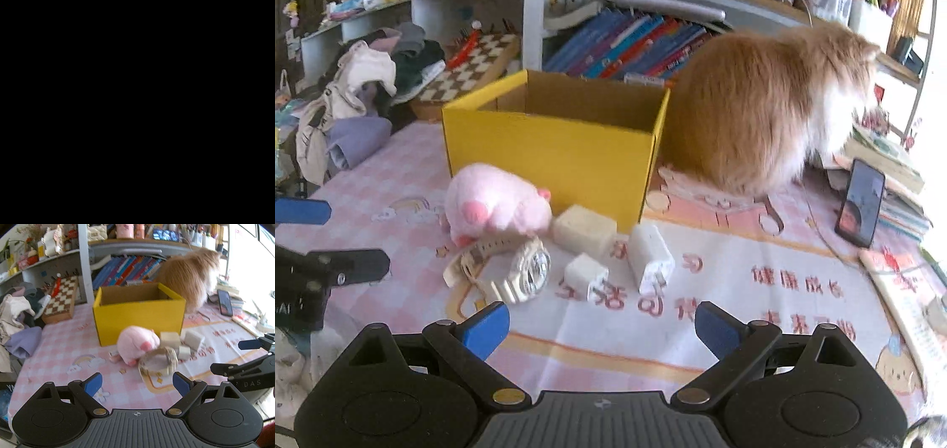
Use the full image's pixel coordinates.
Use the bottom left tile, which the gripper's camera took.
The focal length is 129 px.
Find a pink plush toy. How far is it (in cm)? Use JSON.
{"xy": [137, 341], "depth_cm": 24.9}
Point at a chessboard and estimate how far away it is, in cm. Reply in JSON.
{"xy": [60, 299], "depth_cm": 48.1}
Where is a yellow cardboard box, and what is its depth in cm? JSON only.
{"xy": [139, 317], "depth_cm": 30.7}
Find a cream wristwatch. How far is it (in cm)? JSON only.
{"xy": [158, 362], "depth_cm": 30.2}
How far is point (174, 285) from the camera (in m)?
0.465
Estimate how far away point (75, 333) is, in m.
0.402
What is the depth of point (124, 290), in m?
0.457
